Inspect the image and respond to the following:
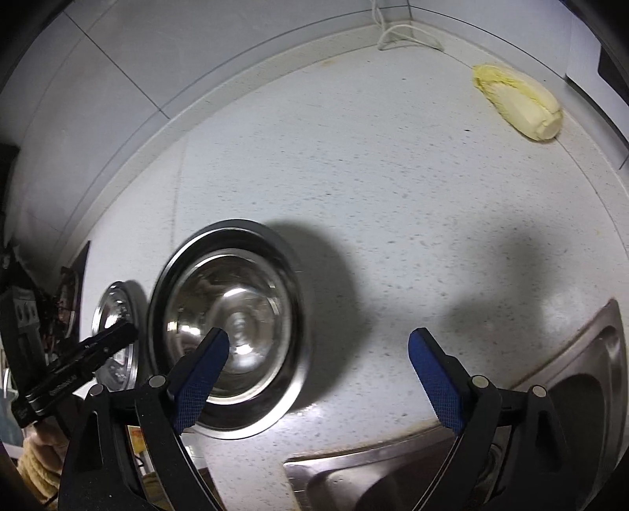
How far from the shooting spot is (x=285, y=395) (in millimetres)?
135

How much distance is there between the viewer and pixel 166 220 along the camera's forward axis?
12.44 inches

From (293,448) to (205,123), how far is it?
1.776 feet

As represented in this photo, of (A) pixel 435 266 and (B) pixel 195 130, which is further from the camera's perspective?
(B) pixel 195 130

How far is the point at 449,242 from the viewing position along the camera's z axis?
180 mm

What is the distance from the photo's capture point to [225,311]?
0.698 ft

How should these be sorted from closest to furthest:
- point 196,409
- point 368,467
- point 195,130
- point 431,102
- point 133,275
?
point 196,409, point 368,467, point 431,102, point 133,275, point 195,130

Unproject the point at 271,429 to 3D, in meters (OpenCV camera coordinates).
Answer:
(-0.039, 0.142, 0.172)

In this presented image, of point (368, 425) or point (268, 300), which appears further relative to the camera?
point (268, 300)

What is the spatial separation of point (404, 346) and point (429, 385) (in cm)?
8.4

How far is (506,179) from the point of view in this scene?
176 mm

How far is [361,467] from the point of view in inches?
5.37

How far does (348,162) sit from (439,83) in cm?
21.9

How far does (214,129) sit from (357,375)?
0.444 meters

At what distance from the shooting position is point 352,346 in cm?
17.8

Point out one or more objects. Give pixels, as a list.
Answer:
- steel sink (587, 419)

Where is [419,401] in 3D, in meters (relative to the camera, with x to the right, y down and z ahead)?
(0.077, 0.102, 0.147)

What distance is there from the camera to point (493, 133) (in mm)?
196
